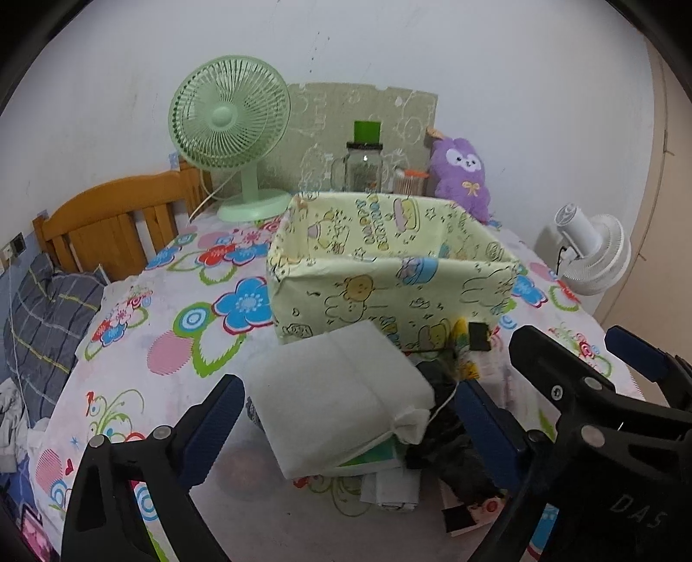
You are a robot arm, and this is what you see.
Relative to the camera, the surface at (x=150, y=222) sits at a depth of 583 millimeters.
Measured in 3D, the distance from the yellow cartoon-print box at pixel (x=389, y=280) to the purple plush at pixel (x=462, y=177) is 460 millimeters.
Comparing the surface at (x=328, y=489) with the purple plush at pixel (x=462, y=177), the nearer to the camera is the surface at (x=328, y=489).
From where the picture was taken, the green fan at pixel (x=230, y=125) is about 318 millimeters away.
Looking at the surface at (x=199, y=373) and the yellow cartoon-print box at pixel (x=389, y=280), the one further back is the surface at (x=199, y=373).
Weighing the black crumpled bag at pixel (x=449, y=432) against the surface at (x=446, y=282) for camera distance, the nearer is the black crumpled bag at pixel (x=449, y=432).
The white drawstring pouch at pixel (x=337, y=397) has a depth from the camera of 125 millimeters.
